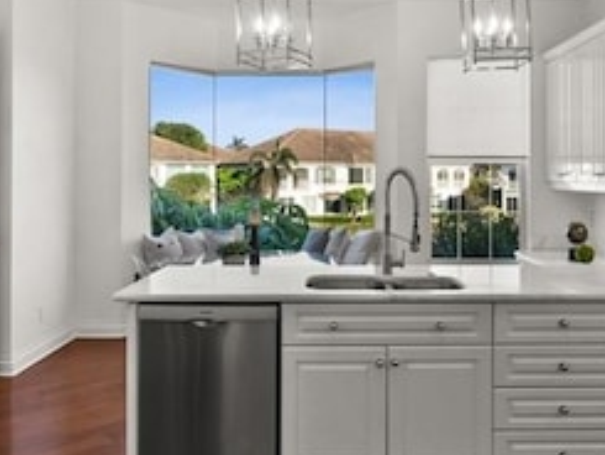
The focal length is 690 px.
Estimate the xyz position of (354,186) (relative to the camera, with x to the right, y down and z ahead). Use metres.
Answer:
(0.56, -0.44, 7.09)

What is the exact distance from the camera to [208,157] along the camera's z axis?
23.5ft

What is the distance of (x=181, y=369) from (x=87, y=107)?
13.1 ft

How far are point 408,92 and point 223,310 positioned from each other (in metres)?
3.72

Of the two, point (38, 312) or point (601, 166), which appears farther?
point (38, 312)

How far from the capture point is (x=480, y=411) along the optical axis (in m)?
3.12

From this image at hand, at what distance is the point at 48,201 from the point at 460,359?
4.03 m

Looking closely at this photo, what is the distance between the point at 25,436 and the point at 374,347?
86.5 inches

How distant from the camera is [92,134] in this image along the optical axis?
21.1 feet

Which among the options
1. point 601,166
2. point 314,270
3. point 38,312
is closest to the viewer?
point 314,270

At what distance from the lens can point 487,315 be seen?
3103 mm

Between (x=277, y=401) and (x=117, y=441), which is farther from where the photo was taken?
(x=117, y=441)

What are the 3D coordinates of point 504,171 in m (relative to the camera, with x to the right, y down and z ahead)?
(1.85, -0.52, 6.13)

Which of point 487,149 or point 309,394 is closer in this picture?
point 309,394

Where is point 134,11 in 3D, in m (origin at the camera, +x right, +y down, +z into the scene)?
(-1.58, -2.07, 6.50)

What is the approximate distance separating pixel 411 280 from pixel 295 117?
13.3 ft

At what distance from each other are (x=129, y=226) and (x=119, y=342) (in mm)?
1069

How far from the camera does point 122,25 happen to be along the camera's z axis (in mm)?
6396

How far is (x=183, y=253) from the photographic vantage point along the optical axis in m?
6.62

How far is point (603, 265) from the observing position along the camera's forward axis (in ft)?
13.8

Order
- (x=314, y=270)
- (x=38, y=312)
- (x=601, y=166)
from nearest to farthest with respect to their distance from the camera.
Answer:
(x=314, y=270) → (x=601, y=166) → (x=38, y=312)

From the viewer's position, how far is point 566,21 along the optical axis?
6.02 meters

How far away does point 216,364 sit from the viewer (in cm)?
313
